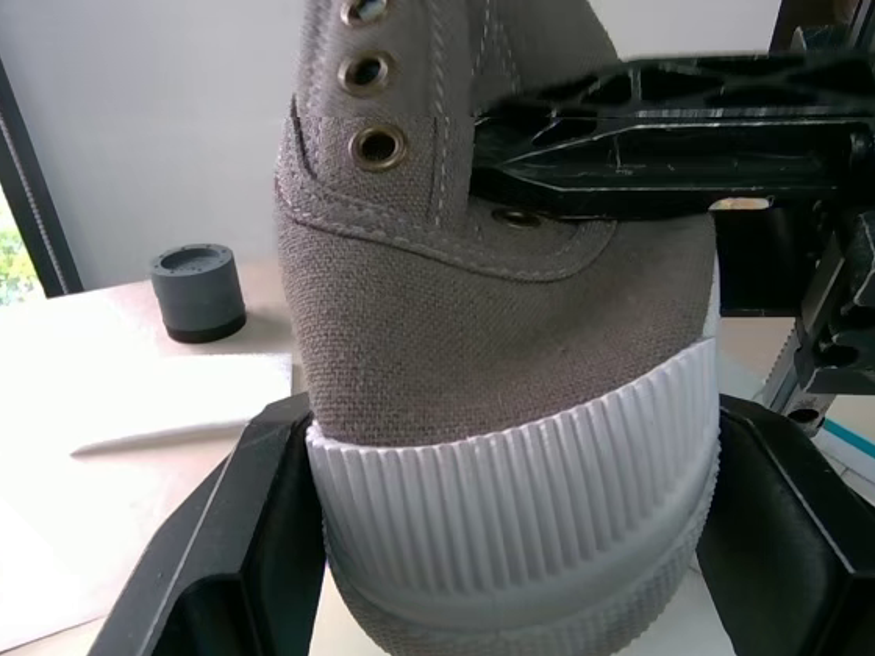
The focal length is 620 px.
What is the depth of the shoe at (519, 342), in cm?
7.6
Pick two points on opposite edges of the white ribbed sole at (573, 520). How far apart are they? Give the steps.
Actual size ~ 5.0 cm
Edge pixels: (334, 573), (711, 490)
Size in pixels = sqrt((711 - 334)**2 + (573 - 490)**2) = 386 px
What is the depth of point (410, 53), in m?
0.074
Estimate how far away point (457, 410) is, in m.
0.069
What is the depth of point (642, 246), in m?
0.083
